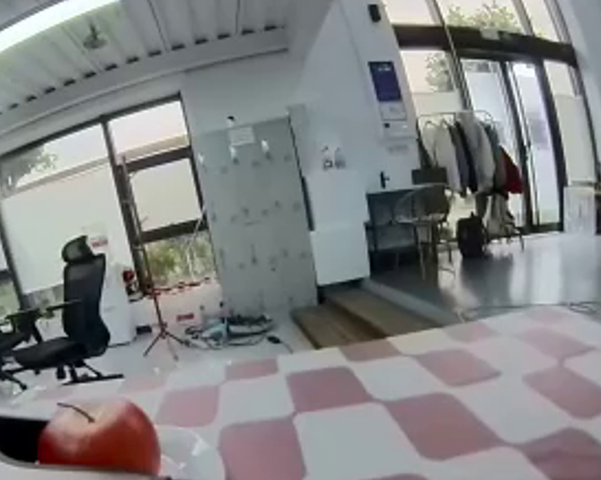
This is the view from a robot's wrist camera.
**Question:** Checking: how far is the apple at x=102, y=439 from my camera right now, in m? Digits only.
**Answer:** 0.13

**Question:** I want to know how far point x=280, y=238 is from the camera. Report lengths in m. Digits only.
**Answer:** 3.05

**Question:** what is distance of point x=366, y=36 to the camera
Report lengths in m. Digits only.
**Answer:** 3.68

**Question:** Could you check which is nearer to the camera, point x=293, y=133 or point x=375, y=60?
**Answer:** point x=293, y=133

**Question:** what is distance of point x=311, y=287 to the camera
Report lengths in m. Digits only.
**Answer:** 3.11

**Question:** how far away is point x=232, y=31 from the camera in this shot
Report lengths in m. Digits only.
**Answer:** 3.17

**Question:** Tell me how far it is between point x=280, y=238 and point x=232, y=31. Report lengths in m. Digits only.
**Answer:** 2.10

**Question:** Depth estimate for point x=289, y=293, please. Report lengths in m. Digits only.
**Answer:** 3.07

